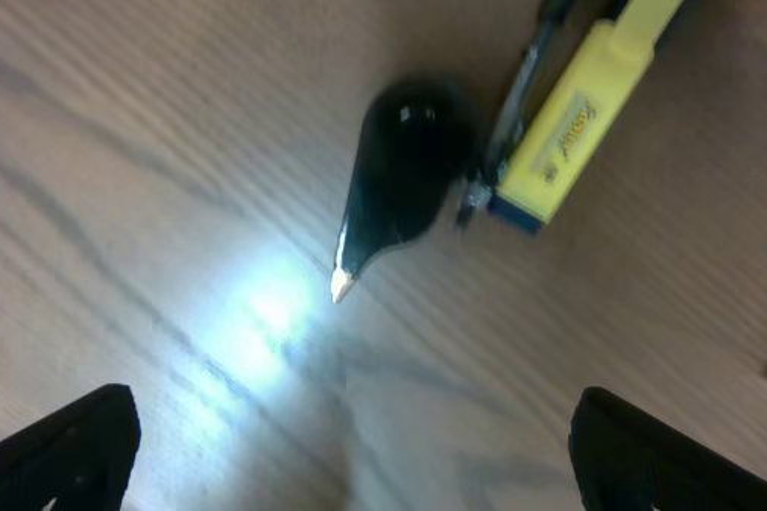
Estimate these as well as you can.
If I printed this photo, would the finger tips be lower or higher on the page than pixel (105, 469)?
higher
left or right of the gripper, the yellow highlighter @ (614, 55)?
right
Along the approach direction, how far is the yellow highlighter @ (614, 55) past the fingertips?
approx. 12.2 cm
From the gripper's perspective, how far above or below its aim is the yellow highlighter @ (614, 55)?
5.3 cm up
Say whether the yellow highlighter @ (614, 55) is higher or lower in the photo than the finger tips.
higher
